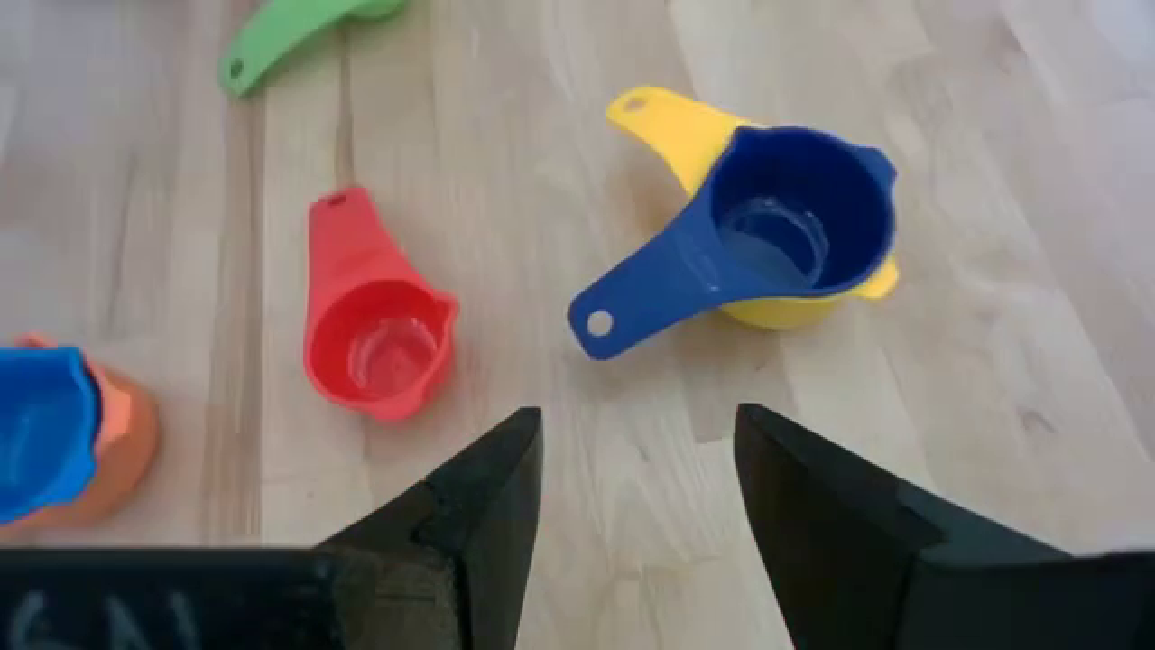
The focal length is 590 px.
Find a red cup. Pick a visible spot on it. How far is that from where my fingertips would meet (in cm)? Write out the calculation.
Where the fingertips would meet: pixel (637, 430), depth ≈ 10.9 cm
Red cup: pixel (376, 343), depth ≈ 25.7 cm
Forward = object depth − fingertip depth = 25.7 − 10.9 = 14.8 cm
Right of the fingertips ≈ -10.0 cm
Down from the fingertips ≈ -1.2 cm
Distance = √(forward² + right² + down²) = √(14.8² + (-10.0)² + (-1.2)²) = 17.9 cm
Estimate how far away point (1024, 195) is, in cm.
28.5
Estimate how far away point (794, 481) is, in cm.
8.2
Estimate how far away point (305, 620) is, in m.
0.037
